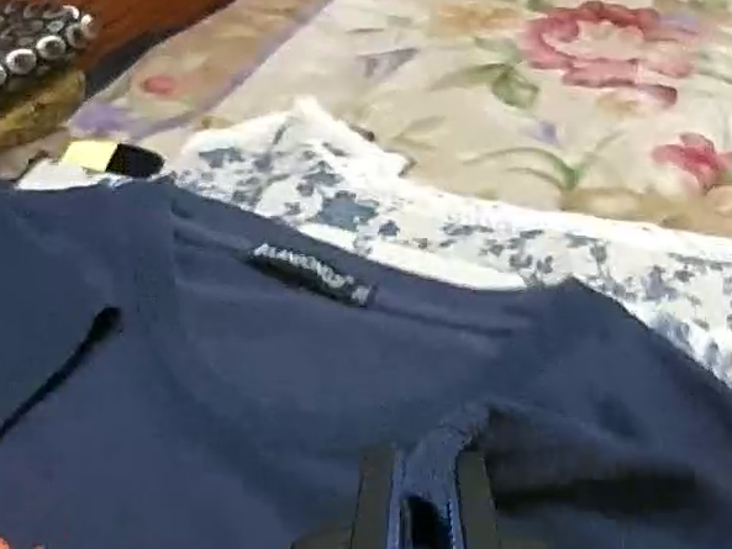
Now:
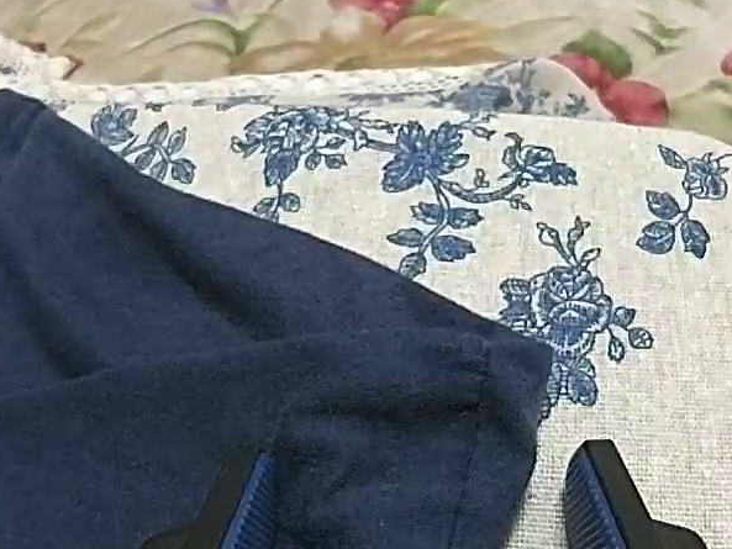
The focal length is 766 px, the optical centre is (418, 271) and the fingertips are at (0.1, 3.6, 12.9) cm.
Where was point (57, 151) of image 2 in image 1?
[657, 357]
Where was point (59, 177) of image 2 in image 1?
[662, 379]
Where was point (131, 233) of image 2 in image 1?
out of view
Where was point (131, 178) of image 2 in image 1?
out of view
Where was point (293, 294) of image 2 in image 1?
out of view
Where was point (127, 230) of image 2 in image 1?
out of view
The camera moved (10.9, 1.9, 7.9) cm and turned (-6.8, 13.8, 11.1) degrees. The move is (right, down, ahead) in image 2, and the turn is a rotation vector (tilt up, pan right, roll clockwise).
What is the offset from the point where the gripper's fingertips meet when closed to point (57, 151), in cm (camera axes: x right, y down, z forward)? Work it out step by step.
Match in image 1: (657, 357)
Lens distortion: too large to triangulate
Depth ~ 17.2 cm
Right of the camera ~ -8.9 cm
Down from the camera ~ -3.0 cm
Offset = (right, down, depth) - fingertips = (-8.9, -3.0, 17.2) - (0.1, 3.6, 12.9) = (-9.0, -6.6, 4.3) cm
If I closed now, would that point be between the fingertips? no
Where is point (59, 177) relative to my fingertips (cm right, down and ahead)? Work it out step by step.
Match in image 1: (662, 379)
Lens distortion: too large to triangulate
Depth ~ 16.6 cm
Right of the camera ~ -8.5 cm
Down from the camera ~ -2.2 cm
Offset = (right, down, depth) - fingertips = (-8.5, -2.2, 16.6) - (0.1, 3.6, 12.9) = (-8.6, -5.8, 3.7) cm
If I closed now, would that point be between the fingertips? no
